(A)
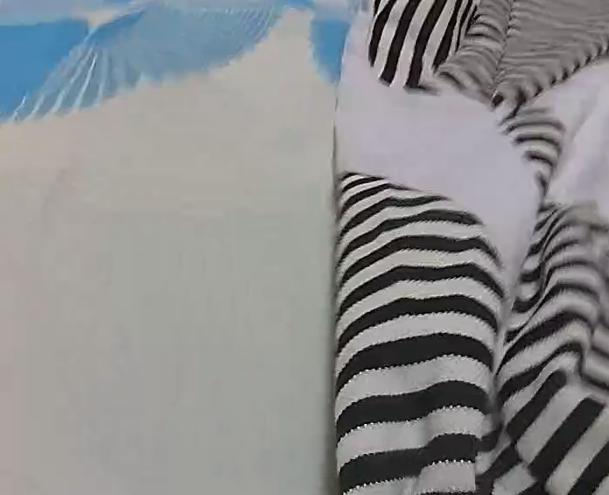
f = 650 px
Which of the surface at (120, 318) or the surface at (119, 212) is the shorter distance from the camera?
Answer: the surface at (120, 318)
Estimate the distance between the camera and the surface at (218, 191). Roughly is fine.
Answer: 34 centimeters
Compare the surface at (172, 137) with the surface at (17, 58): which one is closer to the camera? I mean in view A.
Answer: the surface at (172, 137)
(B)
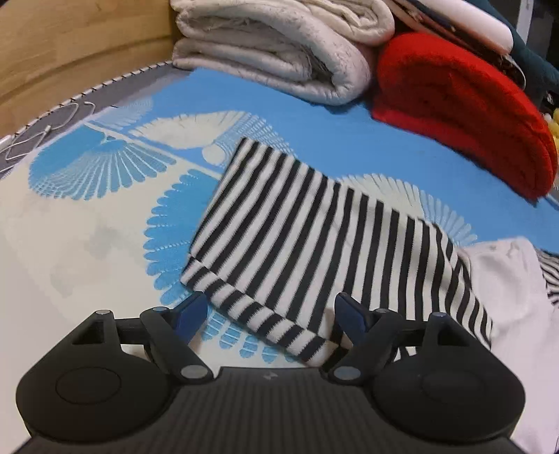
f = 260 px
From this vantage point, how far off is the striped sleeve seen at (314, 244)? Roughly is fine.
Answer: 22 centimeters
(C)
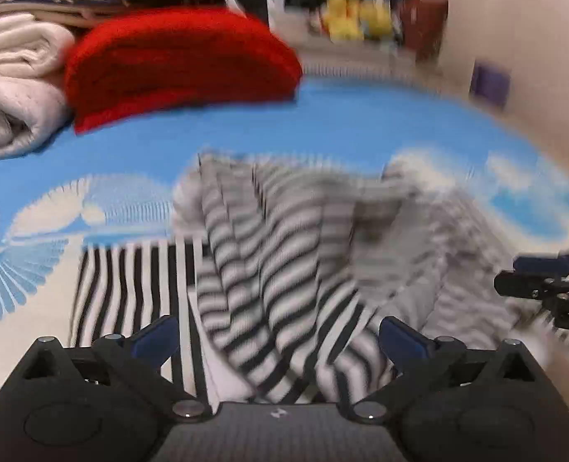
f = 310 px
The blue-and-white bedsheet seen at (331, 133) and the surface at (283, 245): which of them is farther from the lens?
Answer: the blue-and-white bedsheet seen at (331, 133)
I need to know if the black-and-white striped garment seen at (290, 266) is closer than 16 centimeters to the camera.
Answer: no
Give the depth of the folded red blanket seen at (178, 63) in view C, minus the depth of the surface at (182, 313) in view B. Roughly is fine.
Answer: 44 centimeters
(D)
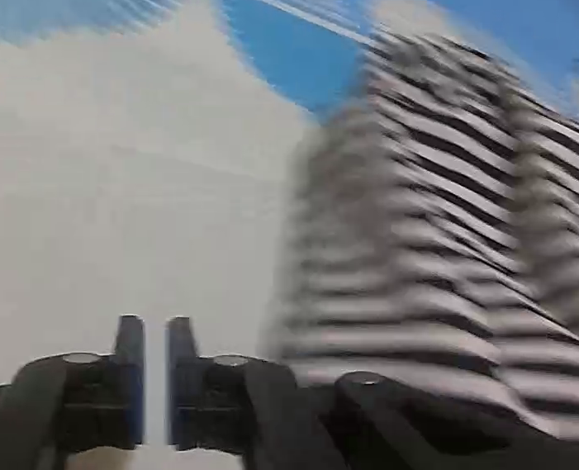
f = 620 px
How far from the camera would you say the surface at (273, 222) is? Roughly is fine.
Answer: 30 centimeters
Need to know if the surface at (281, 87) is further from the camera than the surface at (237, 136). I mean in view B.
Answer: yes
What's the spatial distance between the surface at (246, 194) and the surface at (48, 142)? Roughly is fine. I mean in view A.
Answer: 13 centimeters
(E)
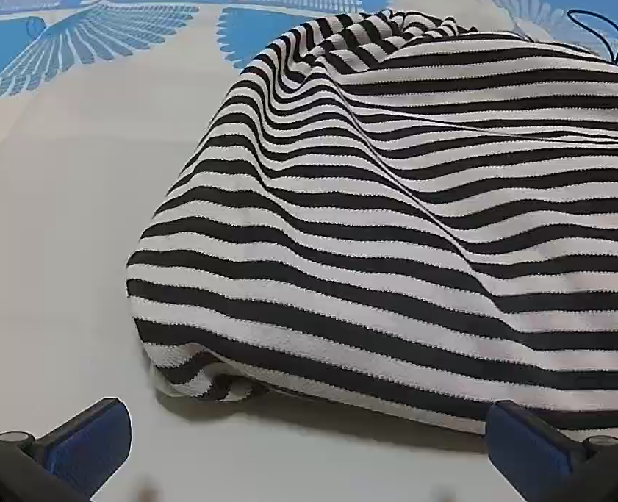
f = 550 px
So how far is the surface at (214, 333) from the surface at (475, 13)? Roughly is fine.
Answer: 47 centimeters
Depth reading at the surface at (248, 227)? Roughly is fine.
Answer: 21 centimeters
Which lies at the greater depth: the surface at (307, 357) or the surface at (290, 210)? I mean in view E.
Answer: the surface at (290, 210)
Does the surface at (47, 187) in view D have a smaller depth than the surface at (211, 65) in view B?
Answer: yes
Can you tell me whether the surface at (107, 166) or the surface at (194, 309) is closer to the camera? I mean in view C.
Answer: the surface at (194, 309)
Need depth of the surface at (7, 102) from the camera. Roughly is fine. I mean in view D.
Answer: 27 centimeters
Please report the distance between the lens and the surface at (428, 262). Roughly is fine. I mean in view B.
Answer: 20 centimeters
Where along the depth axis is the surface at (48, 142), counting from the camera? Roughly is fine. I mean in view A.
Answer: 37 centimeters
